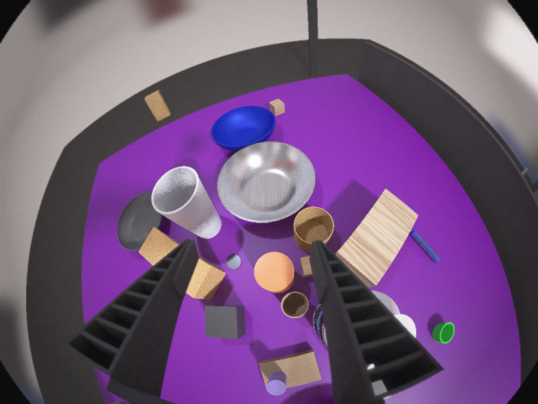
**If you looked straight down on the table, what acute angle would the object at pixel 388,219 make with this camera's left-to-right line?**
~43°

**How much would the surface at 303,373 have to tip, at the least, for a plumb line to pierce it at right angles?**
~0°

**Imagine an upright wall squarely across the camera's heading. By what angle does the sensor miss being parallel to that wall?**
~60°

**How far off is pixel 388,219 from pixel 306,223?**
~0.122 m

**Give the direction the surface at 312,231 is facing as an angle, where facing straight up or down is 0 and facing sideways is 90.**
~0°

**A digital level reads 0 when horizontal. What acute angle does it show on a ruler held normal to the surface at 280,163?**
~48°

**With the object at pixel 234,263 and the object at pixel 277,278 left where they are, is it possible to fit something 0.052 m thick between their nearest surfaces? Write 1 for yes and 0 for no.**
0

